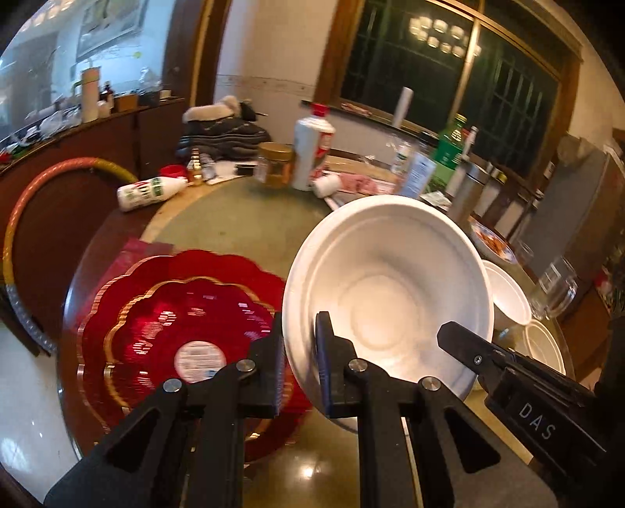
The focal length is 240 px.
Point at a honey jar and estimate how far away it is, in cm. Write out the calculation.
Position in the image: (275, 164)
Edge pixels: (256, 162), (293, 168)
Apparent size = sqrt((293 - 256)**2 + (168 - 162)**2) = 37 px
Physical size ~ 7.5 cm
Distance from the camera = focal length * physical size / apparent size = 240 * 7.5 / 37 = 48.6 cm
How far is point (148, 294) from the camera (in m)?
0.198
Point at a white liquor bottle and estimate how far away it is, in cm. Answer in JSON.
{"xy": [313, 152], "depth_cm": 44.5}
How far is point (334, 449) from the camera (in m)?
0.178
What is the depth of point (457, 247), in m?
0.132
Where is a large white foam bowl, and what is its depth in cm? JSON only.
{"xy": [387, 289], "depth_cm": 15.7}
